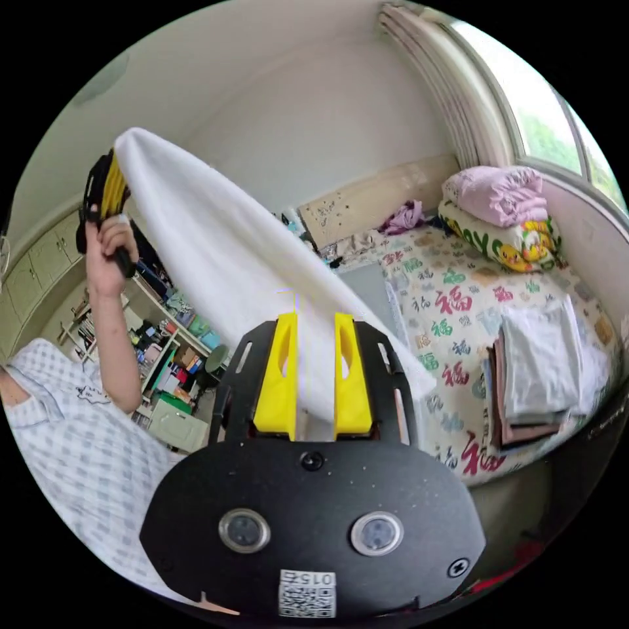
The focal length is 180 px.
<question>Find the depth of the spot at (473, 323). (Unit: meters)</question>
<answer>0.796 m</answer>
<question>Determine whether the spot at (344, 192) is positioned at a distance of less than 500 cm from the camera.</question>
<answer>yep</answer>
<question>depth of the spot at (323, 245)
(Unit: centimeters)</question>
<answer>244.5 cm</answer>
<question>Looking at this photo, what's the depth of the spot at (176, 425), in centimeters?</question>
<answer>166.0 cm</answer>
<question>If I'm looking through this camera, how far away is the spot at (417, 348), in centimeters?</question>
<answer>90.3 cm</answer>
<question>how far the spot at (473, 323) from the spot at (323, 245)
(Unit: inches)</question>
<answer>82.6 in</answer>
